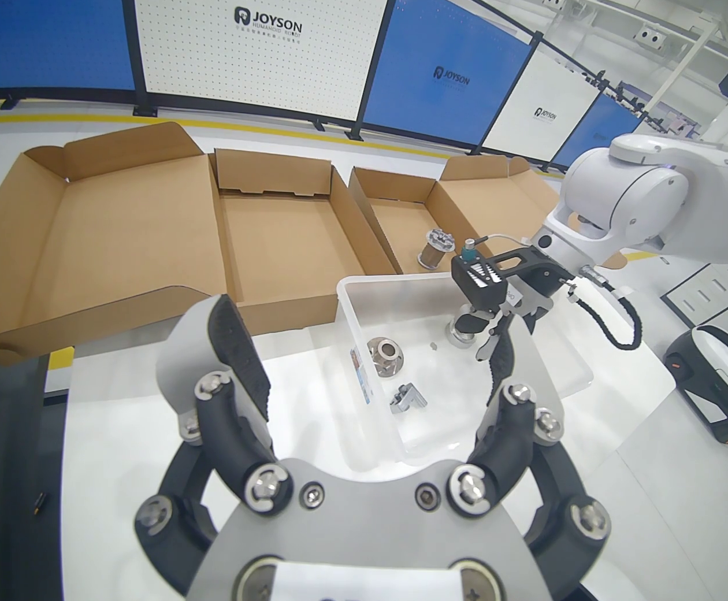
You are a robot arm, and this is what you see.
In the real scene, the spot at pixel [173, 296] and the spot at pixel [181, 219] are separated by 16.2 centimetres, point to point.
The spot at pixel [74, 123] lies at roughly 134.1 centimetres from the camera.
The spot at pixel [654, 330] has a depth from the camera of 149.9 centimetres.
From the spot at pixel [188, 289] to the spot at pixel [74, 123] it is 204.8 centimetres.
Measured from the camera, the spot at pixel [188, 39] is 133.3 centimetres away.
